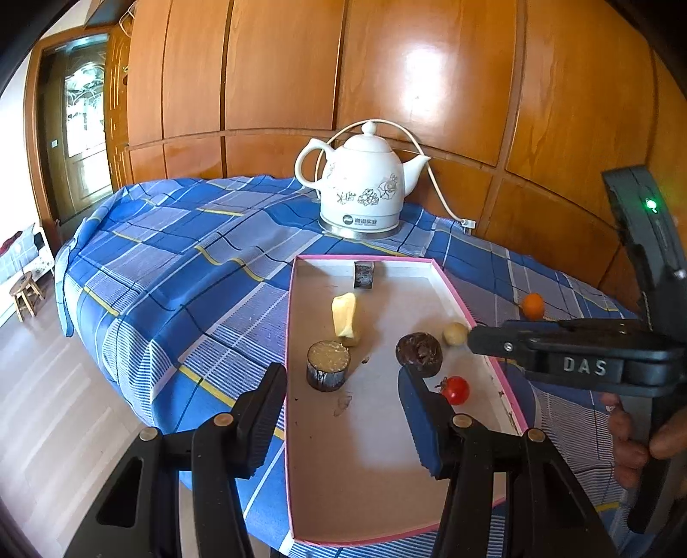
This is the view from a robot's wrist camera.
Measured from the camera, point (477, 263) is 41.0 cm away.
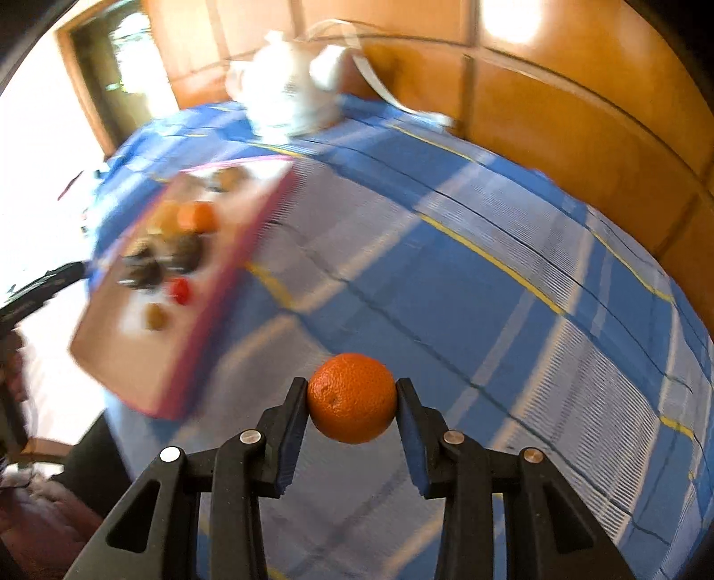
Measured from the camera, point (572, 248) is 22.2 cm away.
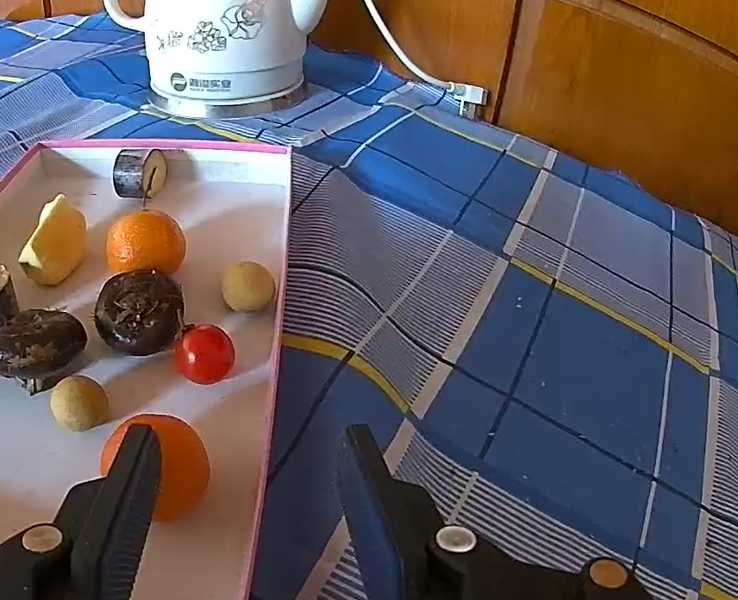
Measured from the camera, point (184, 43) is 38.3 cm away.
